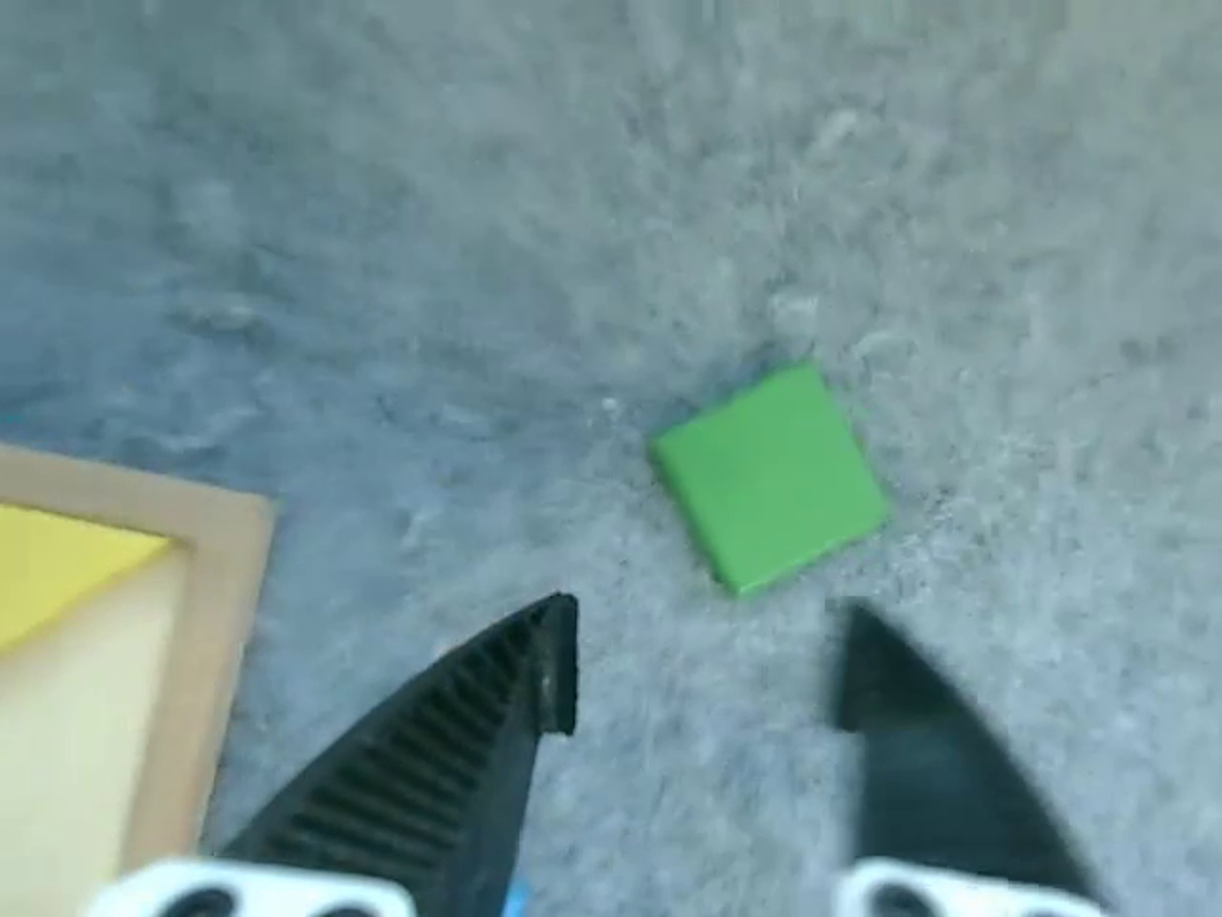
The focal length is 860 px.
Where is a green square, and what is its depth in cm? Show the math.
Location: (770, 480)
Edges: (688, 524), (855, 435)
Span in pixels = √((855 - 688)² + (524 - 435)²) = 189 px
True span ≈ 3.8 cm
Distance = focal length × true span / span in pixels = 860 × 3.8 / 189 = 17.3 cm
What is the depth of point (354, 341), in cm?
17.1
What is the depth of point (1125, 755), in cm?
17.6
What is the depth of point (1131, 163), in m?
0.186
